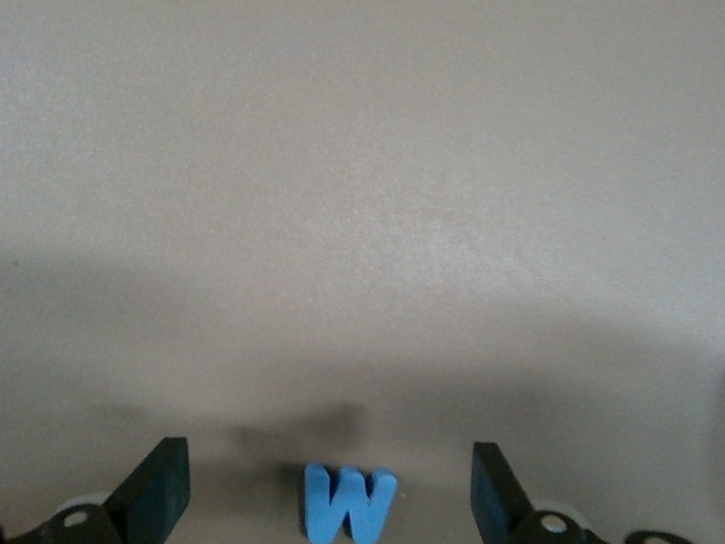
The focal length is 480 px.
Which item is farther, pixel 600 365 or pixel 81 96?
pixel 600 365

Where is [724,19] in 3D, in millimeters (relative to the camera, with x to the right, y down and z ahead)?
(191, -133, 256)

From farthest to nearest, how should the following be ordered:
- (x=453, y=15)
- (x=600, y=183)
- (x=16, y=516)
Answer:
(x=600, y=183) > (x=453, y=15) > (x=16, y=516)

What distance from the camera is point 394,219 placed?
0.21 metres

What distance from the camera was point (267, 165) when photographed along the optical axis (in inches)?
7.63

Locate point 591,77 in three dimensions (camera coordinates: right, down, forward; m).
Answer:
(0.112, -0.095, 0.236)

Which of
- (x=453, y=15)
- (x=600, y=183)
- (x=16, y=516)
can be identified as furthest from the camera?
(x=600, y=183)

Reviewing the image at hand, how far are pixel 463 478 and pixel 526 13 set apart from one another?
0.22 meters

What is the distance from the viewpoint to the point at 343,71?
0.20 meters

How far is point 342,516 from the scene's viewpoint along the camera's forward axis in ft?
0.64

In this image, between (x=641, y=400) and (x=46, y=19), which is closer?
(x=46, y=19)

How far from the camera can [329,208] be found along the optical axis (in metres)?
0.20

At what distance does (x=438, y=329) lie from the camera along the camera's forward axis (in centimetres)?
21.5

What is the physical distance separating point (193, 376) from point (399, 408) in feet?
0.29

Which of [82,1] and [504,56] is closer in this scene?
[82,1]

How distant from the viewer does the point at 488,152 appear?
22.1 cm

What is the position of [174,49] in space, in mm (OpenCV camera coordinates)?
(-72, -85, 183)

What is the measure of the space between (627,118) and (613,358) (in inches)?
4.75

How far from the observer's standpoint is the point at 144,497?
0.12m

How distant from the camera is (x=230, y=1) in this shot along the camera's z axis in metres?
0.19

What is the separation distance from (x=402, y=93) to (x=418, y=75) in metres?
0.01

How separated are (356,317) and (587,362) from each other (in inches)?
4.79

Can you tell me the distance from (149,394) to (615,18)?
27.4 centimetres
